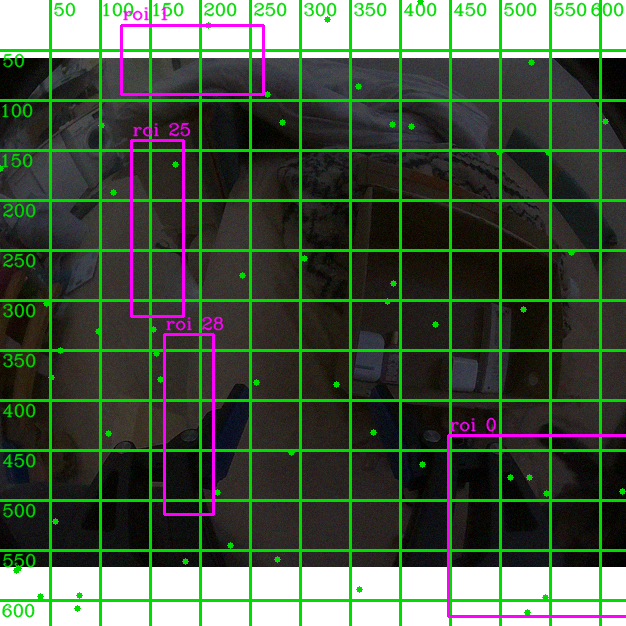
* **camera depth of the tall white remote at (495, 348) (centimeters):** 25.1
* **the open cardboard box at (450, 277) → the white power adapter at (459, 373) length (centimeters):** 12.9
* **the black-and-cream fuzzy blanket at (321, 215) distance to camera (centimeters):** 28.4
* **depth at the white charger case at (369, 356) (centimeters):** 25.3
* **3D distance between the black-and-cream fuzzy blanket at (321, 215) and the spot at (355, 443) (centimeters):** 27.2
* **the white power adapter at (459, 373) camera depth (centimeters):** 24.2
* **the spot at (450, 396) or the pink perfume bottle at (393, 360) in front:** spot at (450, 396)
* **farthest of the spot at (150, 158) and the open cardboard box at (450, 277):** spot at (150, 158)
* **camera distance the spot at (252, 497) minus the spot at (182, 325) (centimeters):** -59.6
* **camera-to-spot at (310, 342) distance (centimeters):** 27.4
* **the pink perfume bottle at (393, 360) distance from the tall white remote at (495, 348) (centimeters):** 15.4
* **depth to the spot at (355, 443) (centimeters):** 22.9
